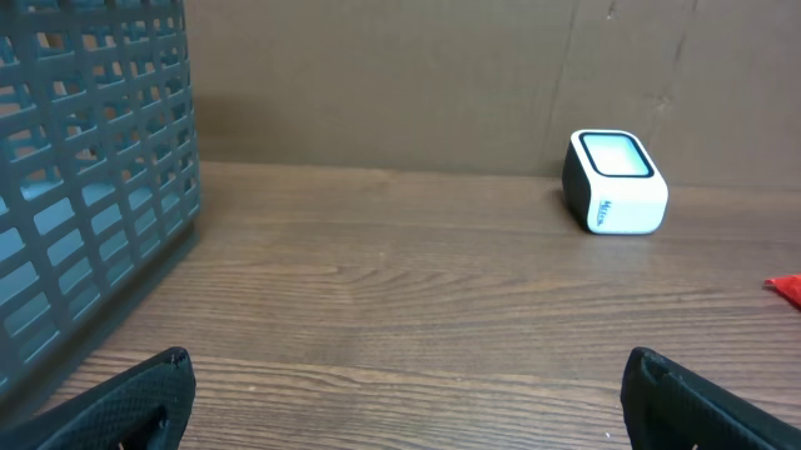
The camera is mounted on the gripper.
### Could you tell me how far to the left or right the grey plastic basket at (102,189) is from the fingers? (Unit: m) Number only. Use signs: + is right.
-0.209

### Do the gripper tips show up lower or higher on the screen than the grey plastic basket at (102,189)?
lower

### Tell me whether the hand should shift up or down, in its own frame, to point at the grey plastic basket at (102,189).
down

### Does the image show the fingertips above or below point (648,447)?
above

